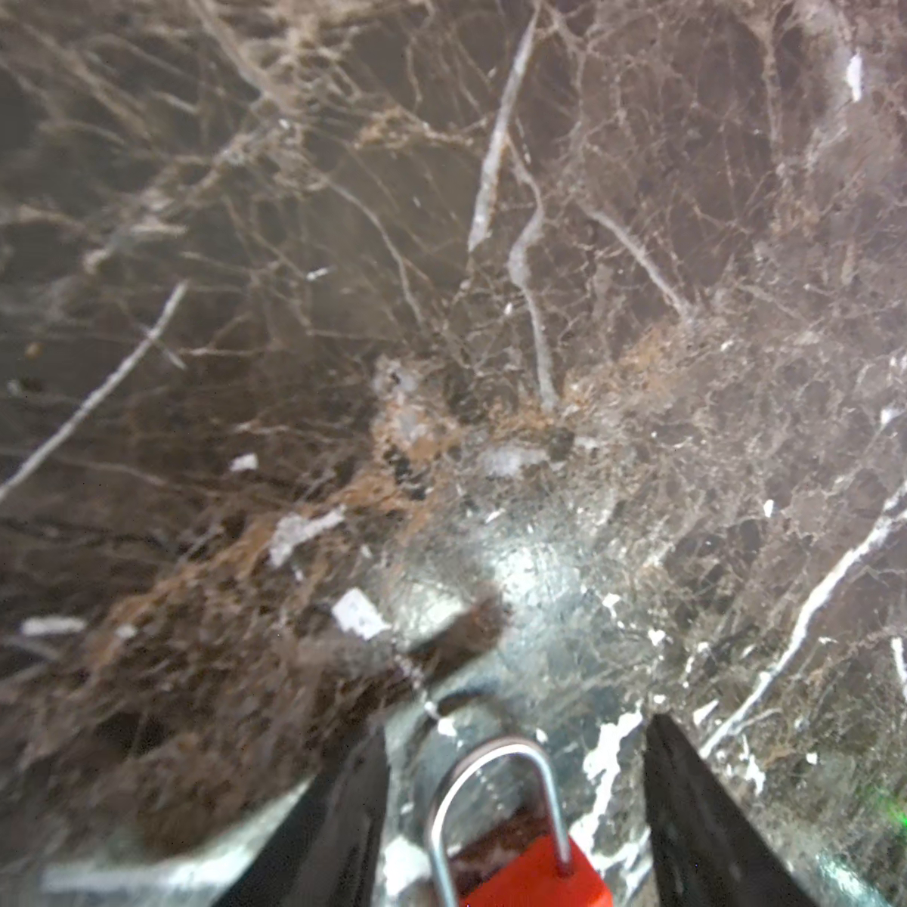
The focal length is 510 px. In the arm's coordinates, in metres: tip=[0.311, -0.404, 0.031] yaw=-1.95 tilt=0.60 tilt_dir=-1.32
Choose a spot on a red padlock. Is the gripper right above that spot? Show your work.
Red padlock: pixel (549, 877)
Going straight down, the gripper lands at: (462, 690)
Error right in the image ≈ 0.017 m
Error up in the image ≈ -0.044 m
Image right, in the arm's axes = (cos(yaw), sin(yaw)) = (cos(-1.95), sin(-1.95)) = (-0.370, -0.929)
Image up, in the arm's axes = (-sin(yaw), cos(yaw)) = (0.929, -0.370)
Move = error right · image right + error up · image up = 0.017 · (-0.370, -0.929) + (-0.044) · (0.929, -0.370) = (-0.047, 0.000) m
Goal = tip + move = (0.311, -0.404) + (-0.047, 0.000) = (0.264, -0.404) m
Length of the move = √((-0.047)² + 0.000²) = 0.047 m
Lined up (within 0.02 m)? 0.047 ≥ 0.02, so no
